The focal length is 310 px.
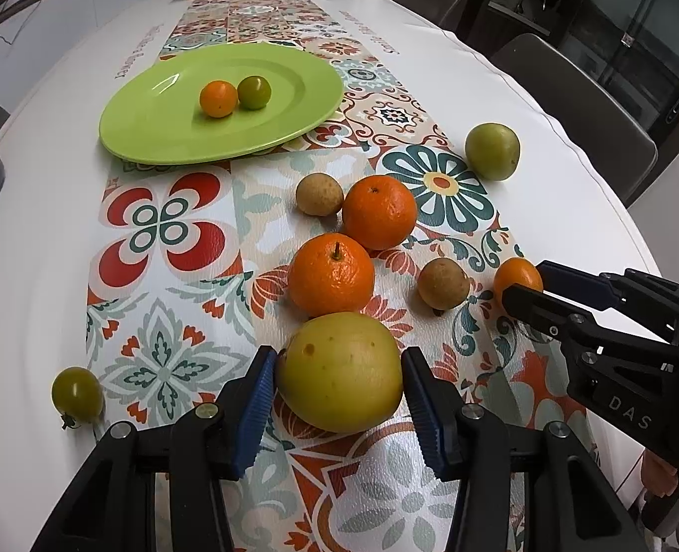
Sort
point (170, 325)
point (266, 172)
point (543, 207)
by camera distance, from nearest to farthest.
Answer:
point (170, 325) < point (266, 172) < point (543, 207)

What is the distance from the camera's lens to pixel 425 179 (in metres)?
0.214

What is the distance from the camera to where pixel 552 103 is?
373mm

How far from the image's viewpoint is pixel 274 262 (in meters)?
0.162

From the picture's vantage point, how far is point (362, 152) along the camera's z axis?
0.714 ft

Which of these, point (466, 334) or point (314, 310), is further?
point (466, 334)

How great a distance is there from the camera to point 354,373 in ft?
0.309

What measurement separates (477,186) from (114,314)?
267 mm

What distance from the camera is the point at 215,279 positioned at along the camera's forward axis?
152 millimetres

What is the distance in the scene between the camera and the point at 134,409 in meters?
0.113

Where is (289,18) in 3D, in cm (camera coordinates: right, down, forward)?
(-8.7, -45.2, 39.0)

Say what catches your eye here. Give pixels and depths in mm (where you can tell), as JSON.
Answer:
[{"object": "green plate", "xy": [159, 132], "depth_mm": 192}, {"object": "green fruit", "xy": [254, 92], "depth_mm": 203}, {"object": "large yellow pear", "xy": [340, 372], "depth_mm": 94}, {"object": "small green tomato", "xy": [77, 394]}]

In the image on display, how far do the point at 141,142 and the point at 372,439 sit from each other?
0.789ft

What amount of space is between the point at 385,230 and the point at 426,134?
15.0 cm

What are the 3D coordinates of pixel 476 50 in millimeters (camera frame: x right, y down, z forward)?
(939, -1539, 1508)

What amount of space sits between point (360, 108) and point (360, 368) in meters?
0.241

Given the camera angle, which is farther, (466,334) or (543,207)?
(543,207)

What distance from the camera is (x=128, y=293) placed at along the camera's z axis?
0.139 metres
